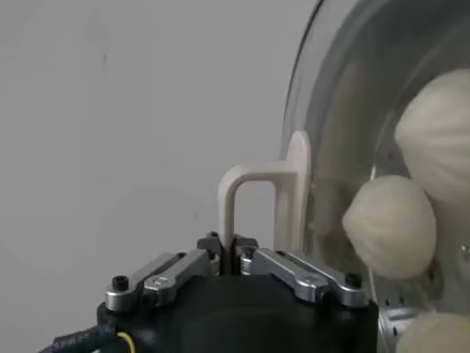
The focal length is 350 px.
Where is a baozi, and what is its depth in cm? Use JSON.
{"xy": [388, 220], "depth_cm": 25.5}
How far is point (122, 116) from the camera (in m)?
0.528
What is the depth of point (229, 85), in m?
0.519
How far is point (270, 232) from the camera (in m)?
0.557
